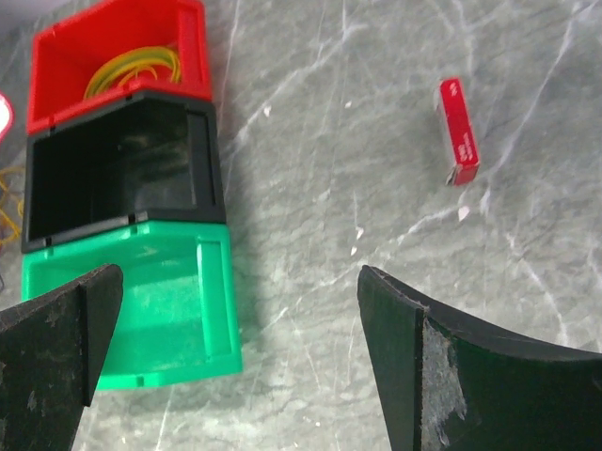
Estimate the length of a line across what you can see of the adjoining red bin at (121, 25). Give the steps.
Physical size: about 18.3 cm
Edge pixels: (31, 74), (205, 42)
Size in the image = sqrt((205 - 31)^2 + (74 - 42)^2) = 177 px
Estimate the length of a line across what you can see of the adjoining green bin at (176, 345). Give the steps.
Physical size: about 11.9 cm
Edge pixels: (121, 228), (138, 386)
Size in the image = sqrt((138 - 121)^2 + (386 - 228)^2) = 159 px
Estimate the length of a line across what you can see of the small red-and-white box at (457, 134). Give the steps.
Physical size: about 7.5 cm
Edge pixels: (449, 79), (465, 182)
Size in the image = sqrt((465 - 449)^2 + (182 - 79)^2) = 104 px
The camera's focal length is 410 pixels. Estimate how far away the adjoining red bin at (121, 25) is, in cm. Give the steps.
Depth = focal length * physical size / size in the image = 410 * 18.3 / 177 = 42.4 cm
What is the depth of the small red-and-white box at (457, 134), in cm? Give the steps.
Depth = focal length * physical size / size in the image = 410 * 7.5 / 104 = 29.6 cm
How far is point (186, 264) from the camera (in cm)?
38.4
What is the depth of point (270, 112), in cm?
38.9
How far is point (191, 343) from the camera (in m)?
0.37
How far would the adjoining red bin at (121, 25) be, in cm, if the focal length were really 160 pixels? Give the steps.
Depth = focal length * physical size / size in the image = 160 * 18.3 / 177 = 16.5 cm
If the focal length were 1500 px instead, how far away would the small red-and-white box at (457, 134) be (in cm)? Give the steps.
Depth = focal length * physical size / size in the image = 1500 * 7.5 / 104 = 108.2 cm
